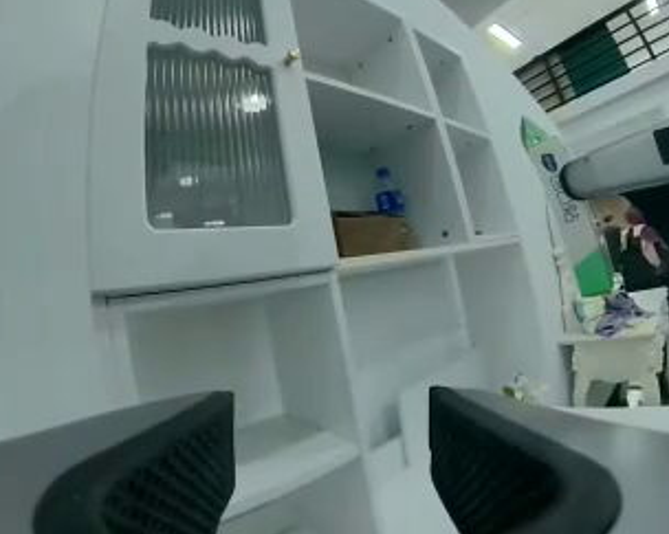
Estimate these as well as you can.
Question: Looking at this photo, what's the depth of point (379, 453)? Answer in a sentence.
Answer: It's roughly 0.760 m from the lens.

Question: Looking at this photo, what's the depth of point (227, 82)? Answer in a sentence.
Answer: It's roughly 0.402 m from the lens.

Question: Looking at this photo, what's the depth of point (463, 497)? Answer in a sentence.
Answer: It's roughly 0.077 m from the lens.

